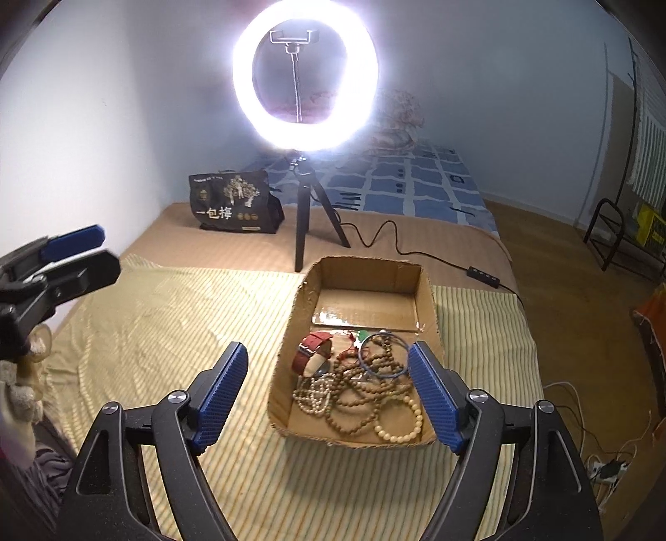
the yellow striped cloth located at (x=166, y=333) distance from lens = 0.365 metres.
the black printed bag located at (x=233, y=204) distance from lens = 0.550 metres.
the red-strapped watch located at (x=310, y=352) distance from lens = 0.271 metres.
the spot at (x=375, y=117) distance from lens = 0.938 metres.
the black tripod located at (x=303, y=217) distance from lens = 0.446 metres.
